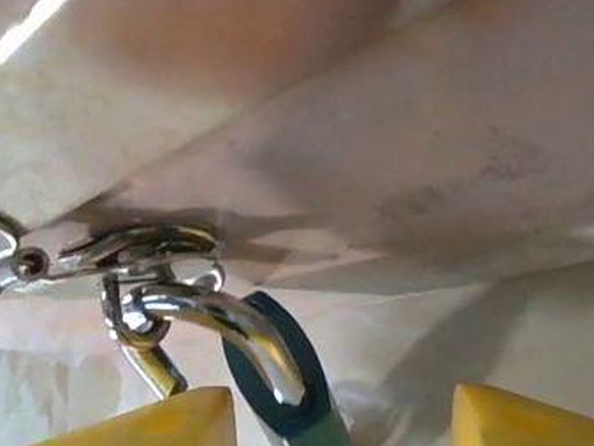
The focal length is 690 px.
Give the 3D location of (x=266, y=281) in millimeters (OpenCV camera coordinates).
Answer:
(-5, 10, 121)

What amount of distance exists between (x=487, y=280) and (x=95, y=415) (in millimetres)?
123

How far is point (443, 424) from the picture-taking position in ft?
0.364

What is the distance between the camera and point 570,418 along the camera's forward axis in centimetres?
7.9

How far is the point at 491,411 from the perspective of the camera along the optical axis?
82 millimetres

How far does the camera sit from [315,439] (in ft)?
0.358

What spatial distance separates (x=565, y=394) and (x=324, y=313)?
0.050 meters

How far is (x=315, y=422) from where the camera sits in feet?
0.355

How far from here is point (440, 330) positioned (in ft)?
0.376

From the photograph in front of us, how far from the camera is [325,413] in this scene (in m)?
0.109

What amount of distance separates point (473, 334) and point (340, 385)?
0.098ft

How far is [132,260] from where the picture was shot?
0.097m

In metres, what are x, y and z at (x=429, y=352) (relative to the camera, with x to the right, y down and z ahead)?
(0.022, 0.021, 0.115)

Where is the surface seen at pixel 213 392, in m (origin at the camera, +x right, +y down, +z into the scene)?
(-0.010, 0.021, 0.090)

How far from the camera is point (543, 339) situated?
101 mm
